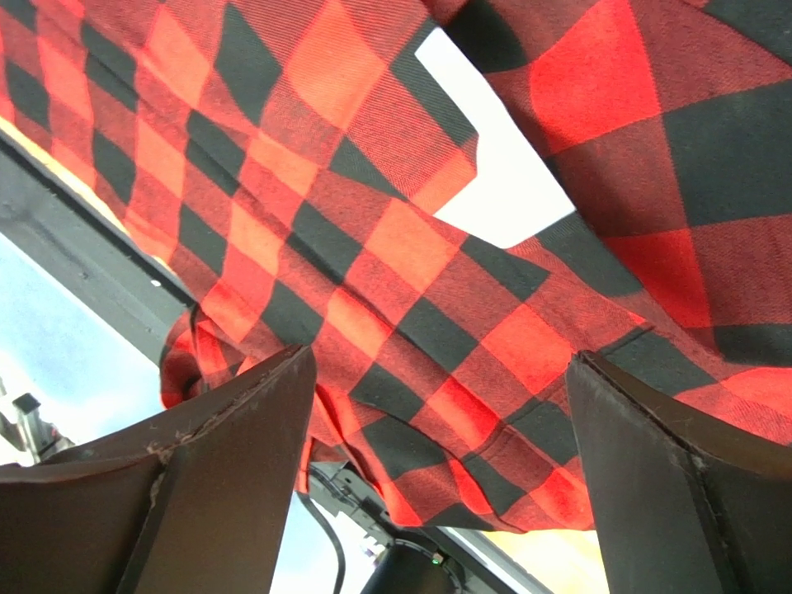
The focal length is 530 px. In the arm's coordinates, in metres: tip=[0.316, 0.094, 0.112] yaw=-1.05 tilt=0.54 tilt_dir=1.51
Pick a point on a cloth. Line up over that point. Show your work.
Cloth: pixel (748, 126)
Spot straight below the gripper: (546, 215)
Gap right in the image ≈ 0.063 m
Gap up in the image ≈ 0.050 m
Image right, in the arm's axes = (cos(yaw), sin(yaw)) = (cos(-1.05), sin(-1.05)) = (0.498, -0.867)
Image up, in the arm's axes = (-sin(yaw), cos(yaw)) = (0.867, 0.498)
Move = gap right * image right + gap up * image up = 0.063 * (0.498, -0.867) + 0.050 * (0.867, 0.498) = (0.075, -0.030) m
New position = tip + move = (0.316, 0.094) + (0.075, -0.030) = (0.391, 0.064) m
Length of the move = sqrt(0.075^2 + (-0.030)^2) = 0.081 m
Lined up before the move (within 0.02 m)? 0.081 >= 0.02, so no
